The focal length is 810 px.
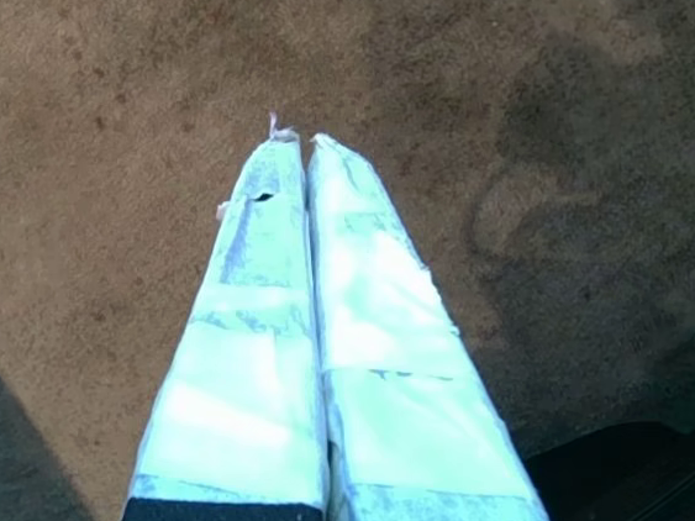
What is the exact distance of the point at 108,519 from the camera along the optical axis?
555 millimetres

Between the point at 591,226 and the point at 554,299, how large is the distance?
0.053 m

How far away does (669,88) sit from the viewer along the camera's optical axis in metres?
0.514

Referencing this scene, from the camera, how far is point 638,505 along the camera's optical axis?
1.221ft

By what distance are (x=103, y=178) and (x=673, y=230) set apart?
36.6 cm

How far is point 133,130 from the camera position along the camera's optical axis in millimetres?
483

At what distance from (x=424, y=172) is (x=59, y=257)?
24.1 centimetres

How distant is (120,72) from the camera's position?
47.1cm

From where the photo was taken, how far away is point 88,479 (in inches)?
21.52

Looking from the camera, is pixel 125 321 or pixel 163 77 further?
pixel 125 321

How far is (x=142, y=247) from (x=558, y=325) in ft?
0.911

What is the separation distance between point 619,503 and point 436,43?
10.64 inches

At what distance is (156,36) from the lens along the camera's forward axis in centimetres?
46.8

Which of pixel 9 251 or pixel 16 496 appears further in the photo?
pixel 16 496

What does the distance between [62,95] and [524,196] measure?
0.979ft

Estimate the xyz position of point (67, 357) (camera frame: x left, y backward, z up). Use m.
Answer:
(0.189, -0.520, -0.066)

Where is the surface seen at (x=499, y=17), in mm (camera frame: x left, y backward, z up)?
(-90, -490, 147)

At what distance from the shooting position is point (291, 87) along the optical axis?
0.487m

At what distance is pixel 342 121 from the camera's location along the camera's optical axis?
0.496m

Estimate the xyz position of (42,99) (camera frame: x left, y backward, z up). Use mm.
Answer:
(191, -470, 100)
